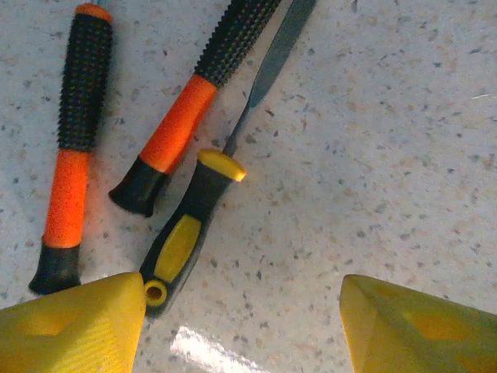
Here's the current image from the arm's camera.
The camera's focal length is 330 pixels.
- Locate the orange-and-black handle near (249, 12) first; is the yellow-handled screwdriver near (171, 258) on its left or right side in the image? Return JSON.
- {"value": "left"}
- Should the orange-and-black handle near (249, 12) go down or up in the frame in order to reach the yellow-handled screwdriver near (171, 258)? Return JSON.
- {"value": "down"}
